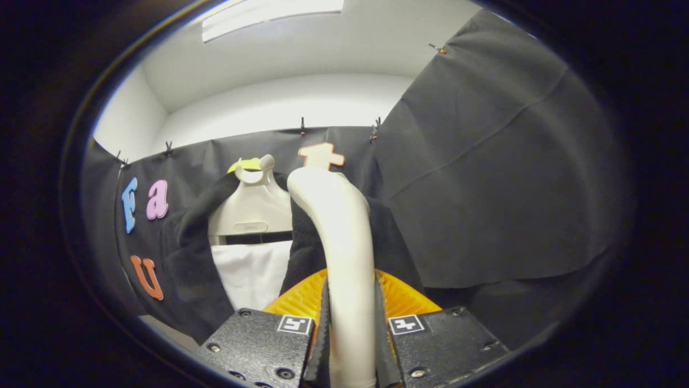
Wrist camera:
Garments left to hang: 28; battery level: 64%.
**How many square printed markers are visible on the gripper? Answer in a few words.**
Two markers.

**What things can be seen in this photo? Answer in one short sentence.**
There are letters on dark fabric, clips, a pale curved object in a gripper, some cloth and a ceiling light.

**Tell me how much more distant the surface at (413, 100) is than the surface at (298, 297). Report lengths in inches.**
17.1

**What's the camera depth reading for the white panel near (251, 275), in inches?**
6.8

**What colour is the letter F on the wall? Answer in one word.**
Blue

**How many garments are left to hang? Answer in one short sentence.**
There are 28 garments left to hang.

